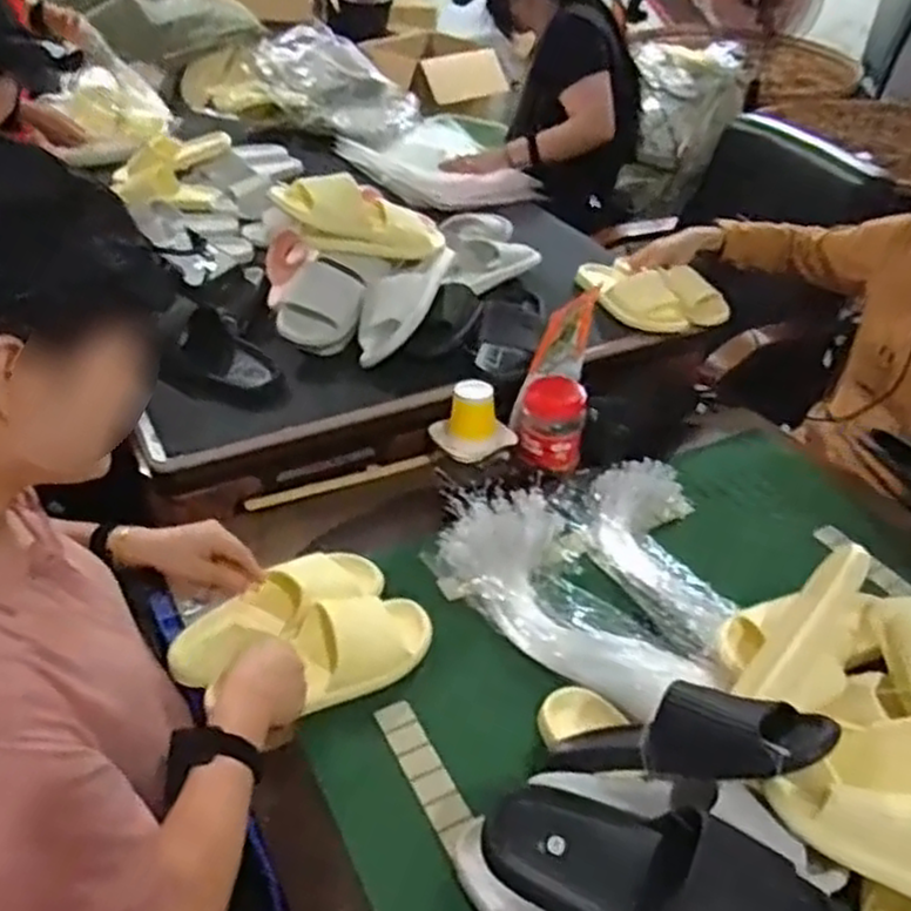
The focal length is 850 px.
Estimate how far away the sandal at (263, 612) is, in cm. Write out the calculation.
Edges: (169, 665), (370, 560)
Real size ≈ 26.6 cm
Size in the image = sqrt((370 - 169)^2 + (665 - 560)^2) = 227 px
Distance = focal length * real size / size in the image = 850 * 26.6 / 227 = 99.6 cm
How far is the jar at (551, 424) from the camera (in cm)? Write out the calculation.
Edges: (551, 375), (551, 473)
Real size ≈ 14.1 cm
Size in the image = 473 - 375 = 98 px
Distance = focal length * real size / size in the image = 850 * 14.1 / 98 = 122.3 cm
